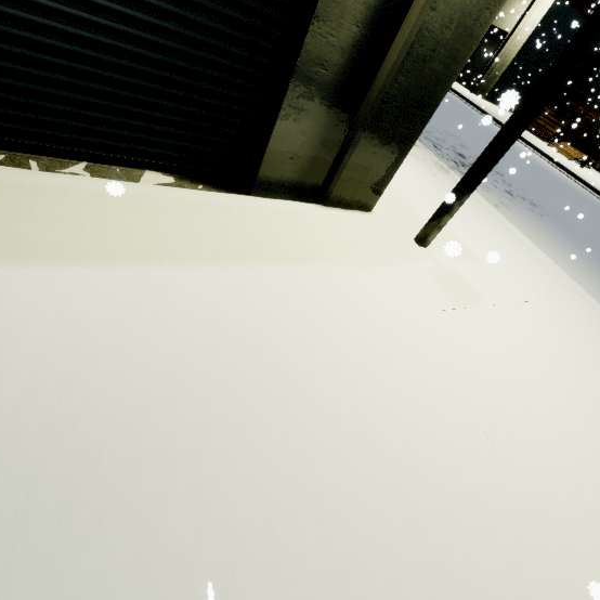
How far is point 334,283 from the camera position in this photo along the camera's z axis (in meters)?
3.84

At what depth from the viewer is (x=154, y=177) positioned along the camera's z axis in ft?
13.2

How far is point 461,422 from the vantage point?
3.18m

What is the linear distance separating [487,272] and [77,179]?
18.9 ft

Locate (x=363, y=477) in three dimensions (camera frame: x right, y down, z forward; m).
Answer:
(0.44, 1.24, 2.46)

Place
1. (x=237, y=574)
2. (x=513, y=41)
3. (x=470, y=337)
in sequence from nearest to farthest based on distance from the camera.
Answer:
(x=237, y=574) → (x=470, y=337) → (x=513, y=41)

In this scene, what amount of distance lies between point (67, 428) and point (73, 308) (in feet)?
2.82

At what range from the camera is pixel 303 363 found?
2.91 m

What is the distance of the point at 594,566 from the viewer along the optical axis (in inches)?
108

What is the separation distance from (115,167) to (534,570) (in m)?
5.26

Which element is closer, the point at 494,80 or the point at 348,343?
the point at 348,343

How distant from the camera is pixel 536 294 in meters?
5.87

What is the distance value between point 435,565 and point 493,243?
595cm

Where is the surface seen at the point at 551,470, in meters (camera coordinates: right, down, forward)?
(2.32, 1.57, 3.24)

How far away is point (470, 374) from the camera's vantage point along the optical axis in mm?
3704

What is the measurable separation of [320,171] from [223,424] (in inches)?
140

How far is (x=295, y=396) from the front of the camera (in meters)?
2.68

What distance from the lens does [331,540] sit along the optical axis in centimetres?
211

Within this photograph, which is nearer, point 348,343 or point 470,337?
point 348,343

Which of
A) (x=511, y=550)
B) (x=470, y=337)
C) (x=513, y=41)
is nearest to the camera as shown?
(x=511, y=550)

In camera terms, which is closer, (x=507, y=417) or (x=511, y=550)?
(x=511, y=550)

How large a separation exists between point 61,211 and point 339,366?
108 inches

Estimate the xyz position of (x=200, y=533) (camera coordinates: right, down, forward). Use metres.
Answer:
(-0.53, 1.25, 1.89)
